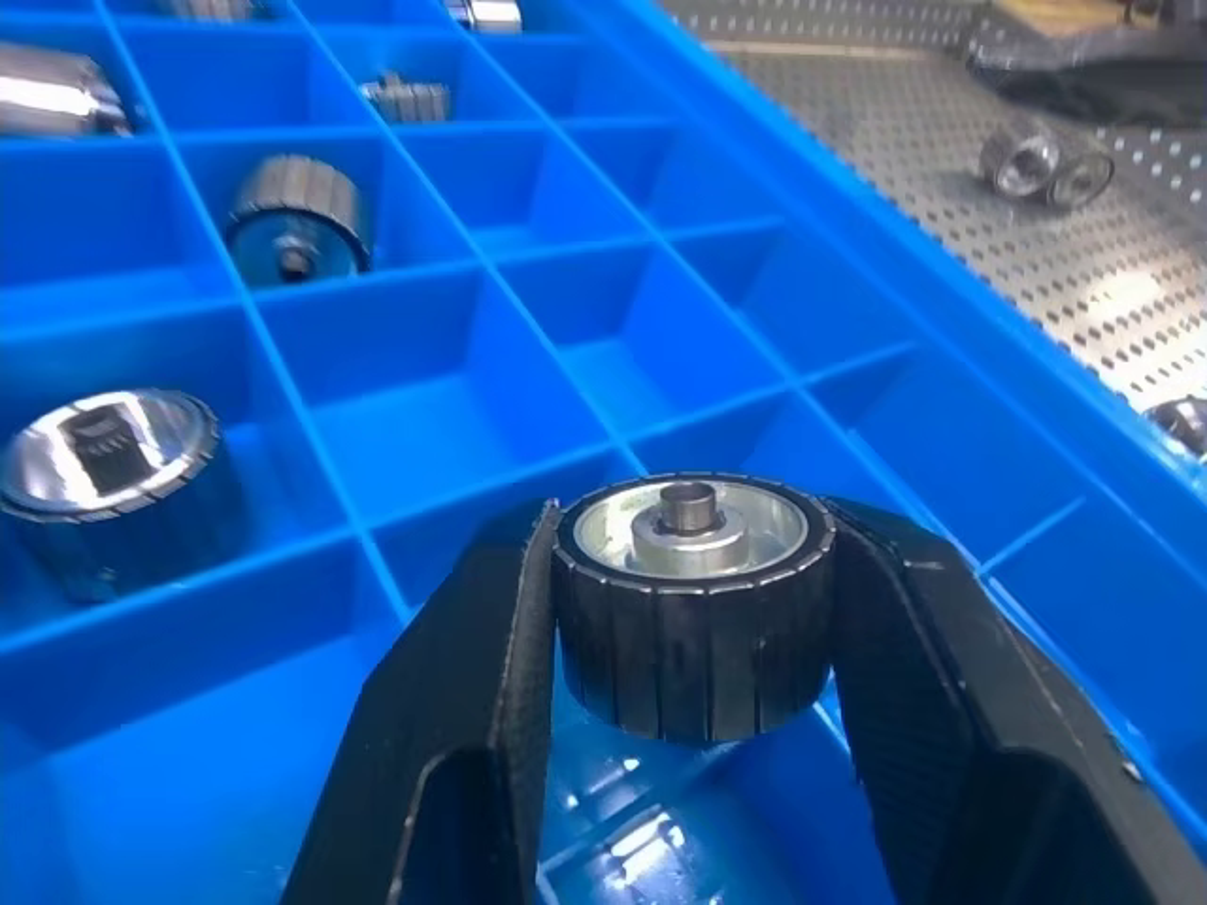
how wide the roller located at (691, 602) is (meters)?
0.031 meters
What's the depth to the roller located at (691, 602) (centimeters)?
7.5 centimeters
